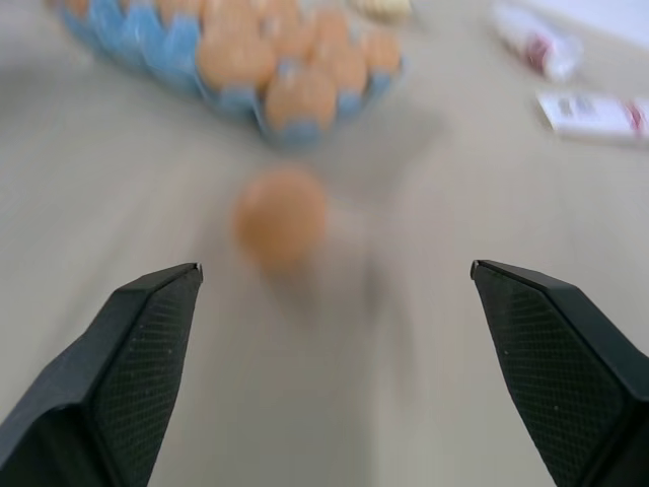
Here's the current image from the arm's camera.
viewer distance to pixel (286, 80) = 9.3 in
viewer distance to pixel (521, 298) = 3.2 in
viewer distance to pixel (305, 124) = 9.1 in
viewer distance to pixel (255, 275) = 7.0 in
